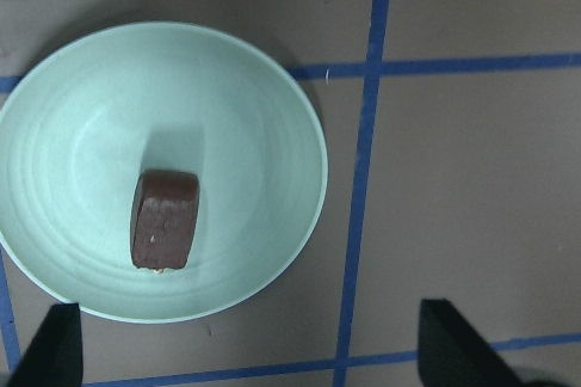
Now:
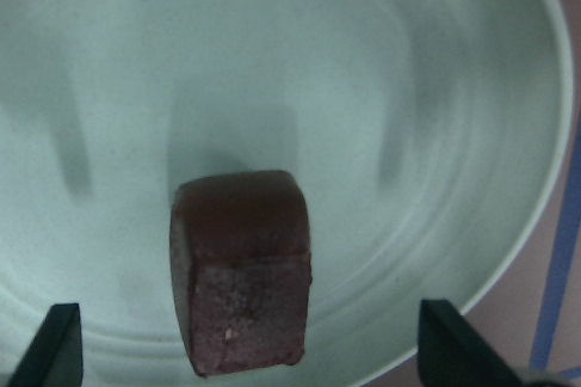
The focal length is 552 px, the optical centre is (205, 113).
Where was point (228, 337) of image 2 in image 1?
[151, 240]
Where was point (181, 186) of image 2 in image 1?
[146, 171]
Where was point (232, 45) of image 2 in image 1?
[181, 111]
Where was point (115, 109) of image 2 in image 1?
[122, 130]
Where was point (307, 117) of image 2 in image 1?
[212, 152]
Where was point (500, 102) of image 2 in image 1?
[301, 160]
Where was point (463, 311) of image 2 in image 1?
[279, 271]
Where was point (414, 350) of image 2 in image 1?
[252, 291]
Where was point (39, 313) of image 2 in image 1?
[58, 232]
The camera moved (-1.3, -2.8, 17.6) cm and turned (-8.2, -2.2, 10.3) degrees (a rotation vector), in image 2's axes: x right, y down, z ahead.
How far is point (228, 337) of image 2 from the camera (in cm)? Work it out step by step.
In image 1: (151, 240)
Lens distortion: small
Without the rotation = (151, 240) rotated by (8.2, 2.2, -10.3) degrees = (189, 165)
Disparity in y = 165 − 337 = -172 px
Pixels from centre = 165 − 113 = 52 px
Depth = (focal length × move down − pixels from centre × move ahead) ÷ disparity = (552 × (-2.8) − 52 × 17.6) ÷ (-172) = (-1545.6 − 915.2) ÷ (-172) = -2460.8 ÷ (-172) = 14.3 cm
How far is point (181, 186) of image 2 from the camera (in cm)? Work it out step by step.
In image 1: (146, 171)
Lens distortion: small
Without the rotation = (146, 171) rotated by (8.2, 2.2, -10.3) degrees = (172, 100)
Disparity in y = 100 − 186 = -86 px
Pixels from centre = 100 − 113 = -13 px
Depth = (focal length × move down − pixels from centre × move ahead) ÷ disparity = (552 × (-2.8) − (-13) × 17.6) ÷ (-86) = (-1545.6 − (-228.8)) ÷ (-86) = -1316.8 ÷ (-86) = 15.3 cm
